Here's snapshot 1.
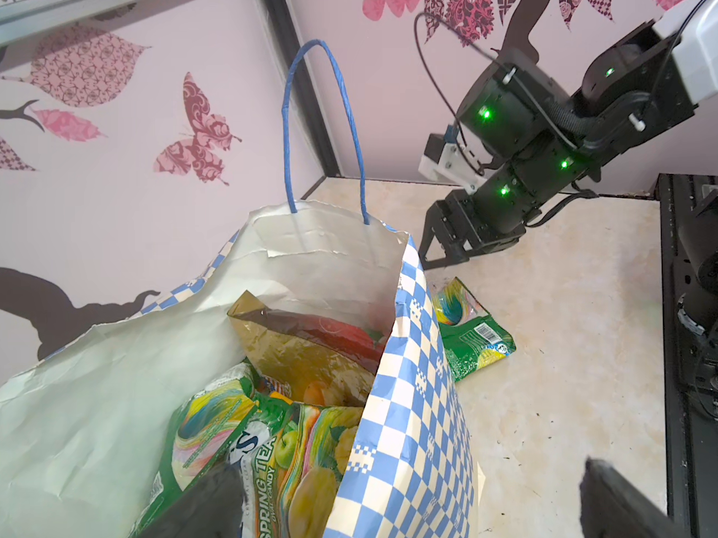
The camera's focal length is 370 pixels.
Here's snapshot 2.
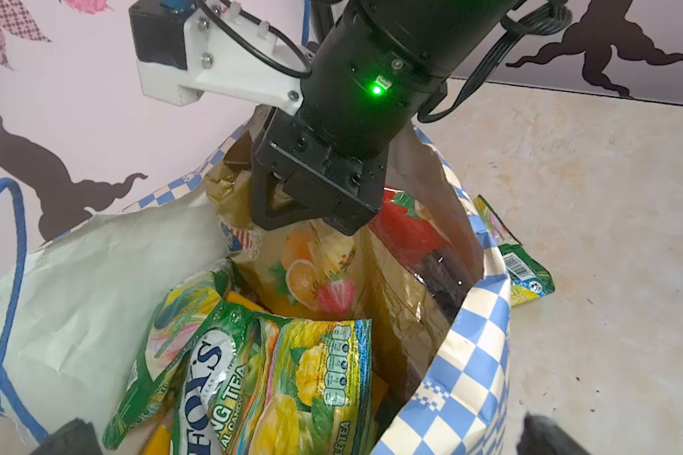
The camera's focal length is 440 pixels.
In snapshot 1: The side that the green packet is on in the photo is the right.
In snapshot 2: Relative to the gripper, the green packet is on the left.
